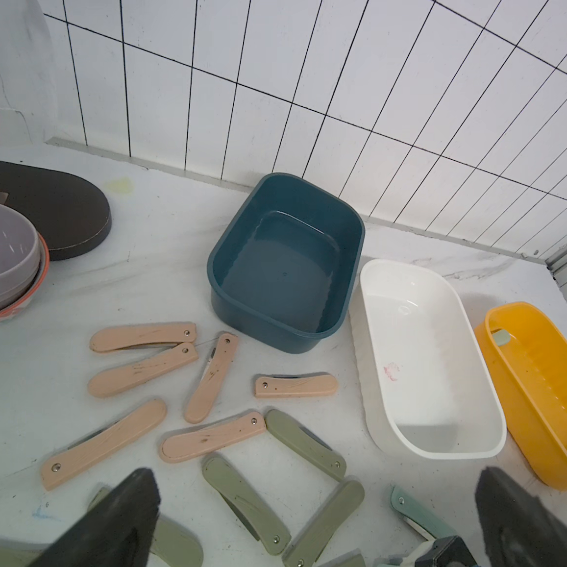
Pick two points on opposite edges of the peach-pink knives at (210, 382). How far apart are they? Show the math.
Actual size ≈ 9.6 cm
Edges: (191, 423), (232, 335)
Apparent size = √((232 − 191)² + (423 − 335)²) = 97 px
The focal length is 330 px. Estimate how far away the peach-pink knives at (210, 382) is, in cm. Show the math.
Distance from the camera = focal length × actual size ÷ apparent size = 330 × 9.6 ÷ 97 = 32.7 cm
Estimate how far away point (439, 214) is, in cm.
66.0
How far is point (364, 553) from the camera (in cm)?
31.7
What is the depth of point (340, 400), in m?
0.39
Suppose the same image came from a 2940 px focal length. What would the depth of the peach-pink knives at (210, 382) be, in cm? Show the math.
Distance from the camera = focal length × actual size ÷ apparent size = 2940 × 9.6 ÷ 97 = 291.0 cm
